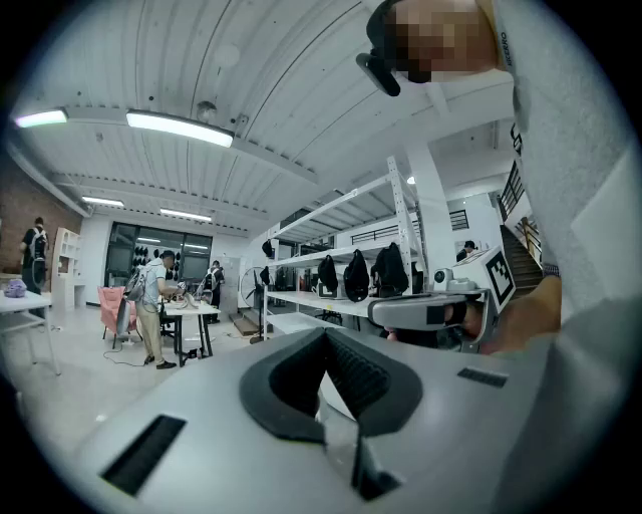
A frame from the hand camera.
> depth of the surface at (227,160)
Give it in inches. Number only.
76.4
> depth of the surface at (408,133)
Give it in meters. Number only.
1.182
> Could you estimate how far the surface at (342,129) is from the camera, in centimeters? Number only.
150.5
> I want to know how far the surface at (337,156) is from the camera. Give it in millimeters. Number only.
1975
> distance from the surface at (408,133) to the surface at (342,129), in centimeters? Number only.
77.5
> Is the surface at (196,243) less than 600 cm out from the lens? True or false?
true
